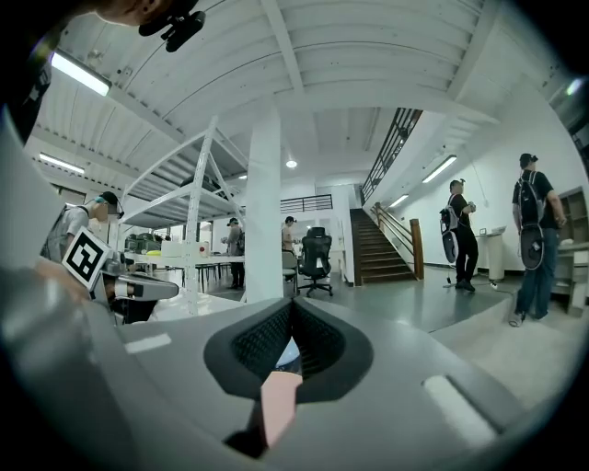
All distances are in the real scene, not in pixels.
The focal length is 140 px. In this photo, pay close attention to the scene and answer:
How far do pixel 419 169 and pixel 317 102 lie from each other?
291.7 centimetres

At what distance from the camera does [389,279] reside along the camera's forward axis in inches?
98.49

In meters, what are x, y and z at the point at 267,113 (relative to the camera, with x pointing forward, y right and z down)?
(1.247, -0.302, -1.283)

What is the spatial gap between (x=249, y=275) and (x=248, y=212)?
48.3cm

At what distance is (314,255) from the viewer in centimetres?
225.9

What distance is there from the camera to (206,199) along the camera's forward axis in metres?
0.876

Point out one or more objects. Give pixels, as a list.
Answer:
- pink plate [280, 404]

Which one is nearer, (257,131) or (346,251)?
(257,131)

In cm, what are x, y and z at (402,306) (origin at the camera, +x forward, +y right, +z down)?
(140.6, 140.0, 99.6)

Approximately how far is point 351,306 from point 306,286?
0.922 m

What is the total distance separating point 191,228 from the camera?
62.6cm

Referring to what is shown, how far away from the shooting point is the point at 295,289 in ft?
7.868

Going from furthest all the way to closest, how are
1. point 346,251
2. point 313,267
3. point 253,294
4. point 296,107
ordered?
point 346,251, point 313,267, point 296,107, point 253,294

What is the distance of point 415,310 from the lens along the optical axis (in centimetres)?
123.0

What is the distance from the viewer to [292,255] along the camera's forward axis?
2237 millimetres

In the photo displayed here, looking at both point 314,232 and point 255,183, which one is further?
point 314,232

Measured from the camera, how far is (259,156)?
113.5 cm

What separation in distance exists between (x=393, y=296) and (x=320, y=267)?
125.8 cm
